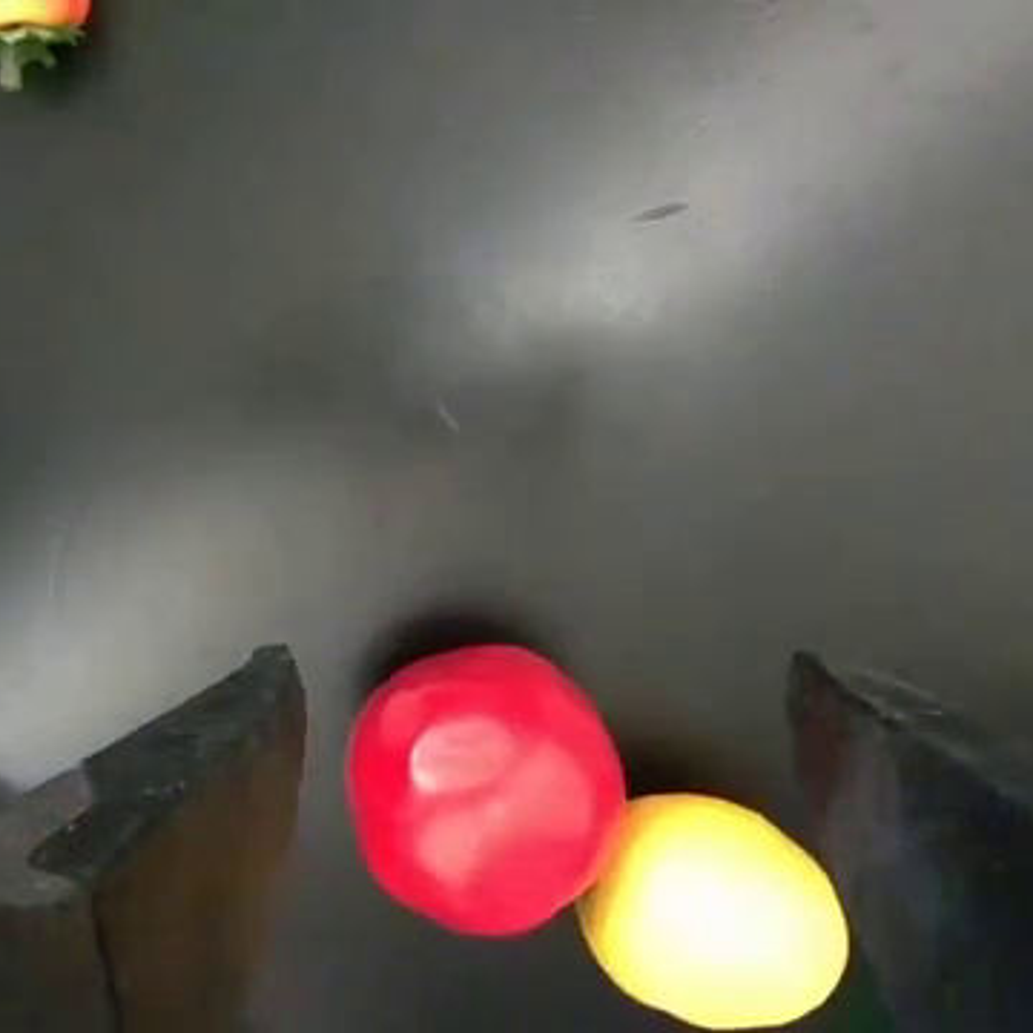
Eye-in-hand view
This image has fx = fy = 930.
> After turning the printed photo 360 degrees, which side of the red toy tomato @ (480,761) is the yellow fruit @ (710,908) on, left or right?
right
> Would a block dropped immediately to the image-left of the yellow fruit @ (710,908) crowd the space between the yellow fruit @ (710,908) and the red toy tomato @ (480,761)?
yes
